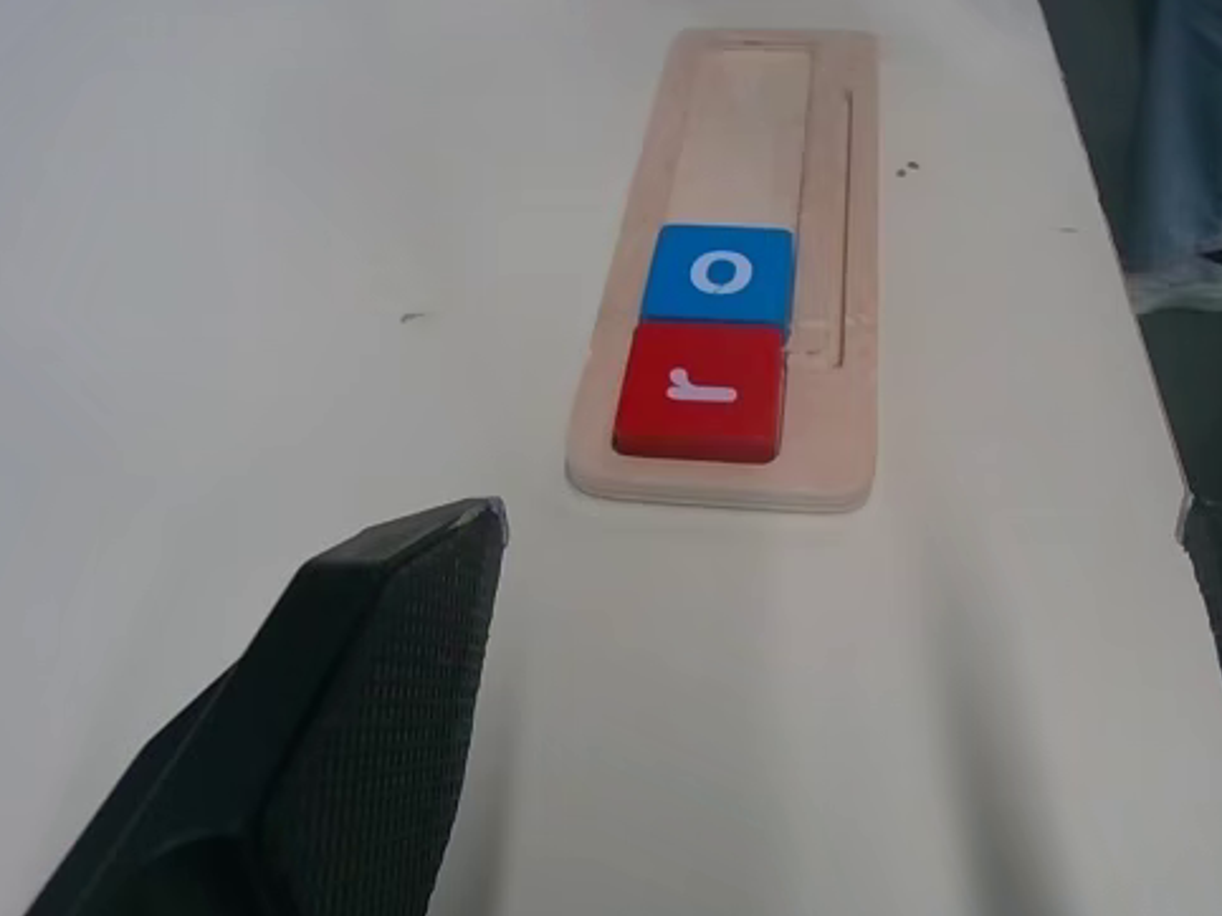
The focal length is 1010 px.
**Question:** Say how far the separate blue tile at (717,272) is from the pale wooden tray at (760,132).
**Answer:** 2.6 inches

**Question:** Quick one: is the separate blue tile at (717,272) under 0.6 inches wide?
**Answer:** no

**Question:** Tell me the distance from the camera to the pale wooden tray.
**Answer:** 10.5 inches

